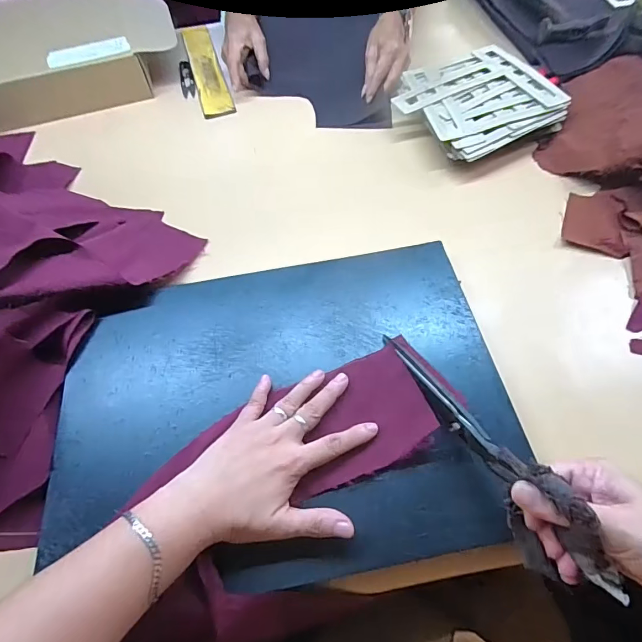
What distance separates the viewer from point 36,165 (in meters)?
0.572

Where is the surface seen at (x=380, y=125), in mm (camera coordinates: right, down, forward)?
(86, -284, 604)

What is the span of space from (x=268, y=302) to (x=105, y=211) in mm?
251

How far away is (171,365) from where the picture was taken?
0.404 metres

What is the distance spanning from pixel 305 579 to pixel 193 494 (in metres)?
0.107

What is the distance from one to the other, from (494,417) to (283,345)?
7.99 inches

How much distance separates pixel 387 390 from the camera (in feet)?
1.256

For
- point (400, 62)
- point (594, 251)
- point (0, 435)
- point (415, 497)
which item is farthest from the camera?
point (400, 62)

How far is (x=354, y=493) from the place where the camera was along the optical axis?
1.123 ft

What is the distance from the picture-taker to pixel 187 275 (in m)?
0.471

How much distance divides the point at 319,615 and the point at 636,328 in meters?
0.405

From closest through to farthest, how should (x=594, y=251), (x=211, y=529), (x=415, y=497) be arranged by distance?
(x=211, y=529)
(x=415, y=497)
(x=594, y=251)

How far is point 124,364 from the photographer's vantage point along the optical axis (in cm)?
40.4

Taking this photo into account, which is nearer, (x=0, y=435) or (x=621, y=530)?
(x=621, y=530)

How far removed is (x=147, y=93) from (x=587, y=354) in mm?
696

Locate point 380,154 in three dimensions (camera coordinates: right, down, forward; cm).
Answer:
(8.1, -22.5, 56.3)

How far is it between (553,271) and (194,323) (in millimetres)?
393

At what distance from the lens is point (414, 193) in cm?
52.1

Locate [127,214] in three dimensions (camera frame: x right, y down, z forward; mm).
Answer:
(-239, -133, 517)

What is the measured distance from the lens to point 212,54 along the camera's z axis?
688 millimetres

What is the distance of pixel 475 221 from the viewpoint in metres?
0.493

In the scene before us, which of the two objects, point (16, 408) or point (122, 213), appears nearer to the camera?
point (16, 408)

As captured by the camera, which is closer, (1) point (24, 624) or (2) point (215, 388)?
(1) point (24, 624)
